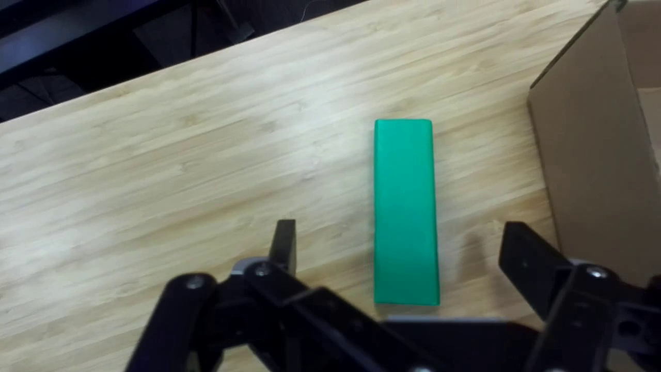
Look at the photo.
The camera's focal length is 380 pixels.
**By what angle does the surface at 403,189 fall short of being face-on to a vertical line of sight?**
Approximately 2°.

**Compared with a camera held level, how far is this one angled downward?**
Approximately 76°.

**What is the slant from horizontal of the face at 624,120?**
Approximately 87°.

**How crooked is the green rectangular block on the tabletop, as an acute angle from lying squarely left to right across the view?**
Approximately 88°.

